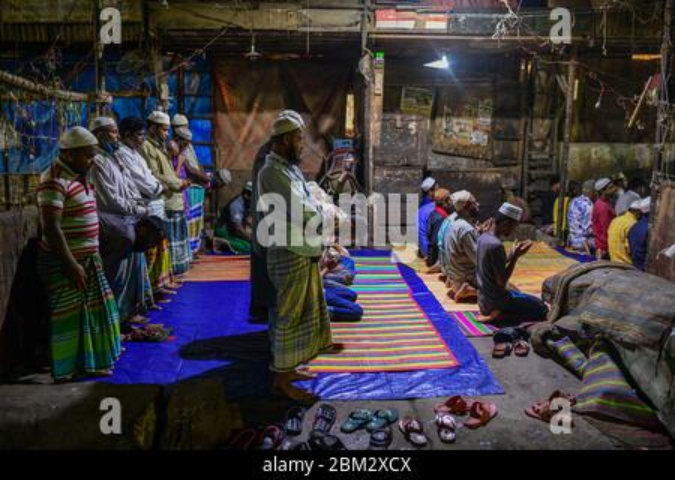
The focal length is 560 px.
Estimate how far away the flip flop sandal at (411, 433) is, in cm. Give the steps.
Endpoints: (406, 416), (418, 447)
Physical size ≈ 22.7 cm
Size in the image = √((418 - 406)² + (447 - 416)²) = 33 px
Depth = focal length × physical size / size in the image = 560 × 22.7 / 33 = 385.2 cm
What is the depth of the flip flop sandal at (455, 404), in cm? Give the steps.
Endpoints: (436, 405), (470, 410)
Physical size ≈ 25.8 cm
Size in the image = √((470 - 436)² + (410 - 405)²) = 34 px
Depth = focal length × physical size / size in the image = 560 × 25.8 / 34 = 424.9 cm
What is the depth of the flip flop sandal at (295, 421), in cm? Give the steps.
Endpoints: (297, 406), (292, 435)
Physical size ≈ 21.5 cm
Size in the image = √((297 - 292)² + (435 - 406)²) = 29 px
Depth = focal length × physical size / size in the image = 560 × 21.5 / 29 = 415.2 cm
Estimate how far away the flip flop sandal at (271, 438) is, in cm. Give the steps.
Endpoints: (260, 436), (284, 436)
Physical size ≈ 16.4 cm
Size in the image = 284 - 260 = 24 px
Depth = focal length × physical size / size in the image = 560 × 16.4 / 24 = 382.7 cm
